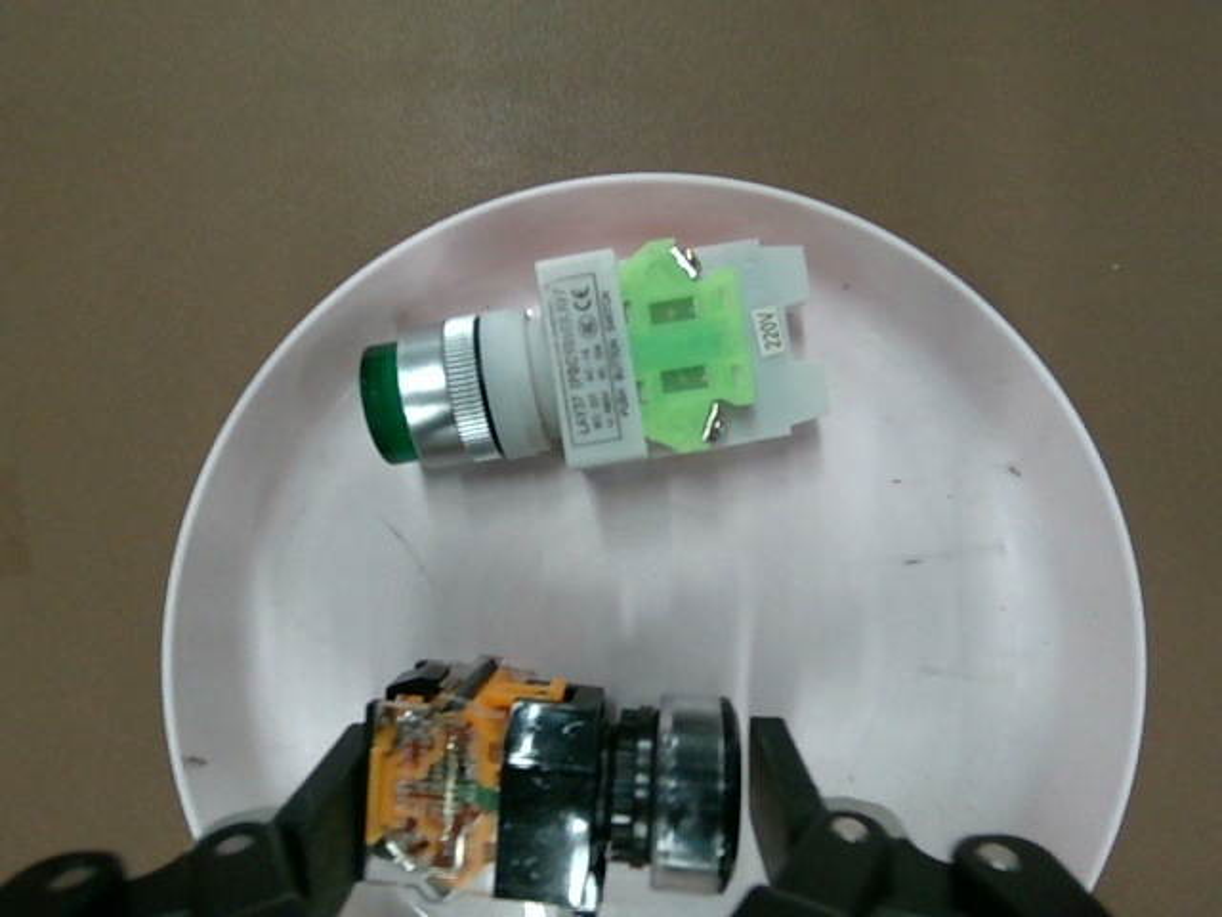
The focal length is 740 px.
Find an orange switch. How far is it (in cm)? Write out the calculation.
Position in the image: (545, 795)
Endpoints: (369, 770), (740, 802)
Size in the image = sqrt((740 - 369)^2 + (802 - 770)^2) = 372 px
Actual size ≈ 6.5 cm
Depth = focal length * actual size / size in the image = 740 * 6.5 / 372 = 12.9 cm
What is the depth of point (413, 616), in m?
0.155
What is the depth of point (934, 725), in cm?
15.5
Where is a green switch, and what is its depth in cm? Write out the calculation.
Position in the image: (594, 373)
Endpoints: (362, 393), (788, 329)
Size in the image = sqrt((788 - 362)^2 + (393 - 329)^2) = 431 px
Actual size ≈ 7.7 cm
Depth = focal length * actual size / size in the image = 740 * 7.7 / 431 = 13.2 cm
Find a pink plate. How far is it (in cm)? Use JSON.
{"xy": [953, 631], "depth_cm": 15.5}
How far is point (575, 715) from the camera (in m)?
0.127
